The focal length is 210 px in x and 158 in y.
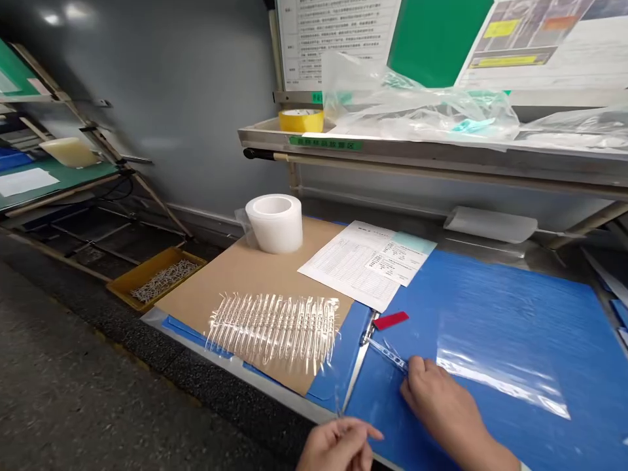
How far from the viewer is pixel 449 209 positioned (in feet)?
2.087

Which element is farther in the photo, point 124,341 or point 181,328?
point 124,341

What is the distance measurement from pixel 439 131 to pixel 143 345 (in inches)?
68.96

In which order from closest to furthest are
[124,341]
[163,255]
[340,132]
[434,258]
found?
[340,132]
[434,258]
[124,341]
[163,255]

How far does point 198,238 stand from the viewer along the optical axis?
1648mm

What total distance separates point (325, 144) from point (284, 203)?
16.7 cm

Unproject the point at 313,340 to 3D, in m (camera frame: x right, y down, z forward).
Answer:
(-0.001, 0.245, 0.360)

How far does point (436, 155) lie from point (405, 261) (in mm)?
311

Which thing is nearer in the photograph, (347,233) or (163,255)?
(347,233)

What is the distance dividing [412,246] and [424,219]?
0.172 meters

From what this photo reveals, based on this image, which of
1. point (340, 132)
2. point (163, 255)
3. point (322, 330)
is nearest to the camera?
point (322, 330)

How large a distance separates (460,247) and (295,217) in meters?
0.467

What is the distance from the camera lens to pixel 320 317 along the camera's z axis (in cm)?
39.3

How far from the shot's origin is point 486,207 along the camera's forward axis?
0.602 m

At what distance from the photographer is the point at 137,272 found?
4.378 feet

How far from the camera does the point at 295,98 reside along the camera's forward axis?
46.6 centimetres

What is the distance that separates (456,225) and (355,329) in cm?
44.0

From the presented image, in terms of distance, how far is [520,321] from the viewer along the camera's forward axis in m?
0.416

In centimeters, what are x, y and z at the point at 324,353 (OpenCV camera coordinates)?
(1.6, 26.2, 34.5)

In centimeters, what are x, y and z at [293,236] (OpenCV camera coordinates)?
(-5.2, 0.4, 50.0)

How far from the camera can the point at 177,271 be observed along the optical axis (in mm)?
1489

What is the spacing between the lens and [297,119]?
414 millimetres

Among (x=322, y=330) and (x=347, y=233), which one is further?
(x=347, y=233)
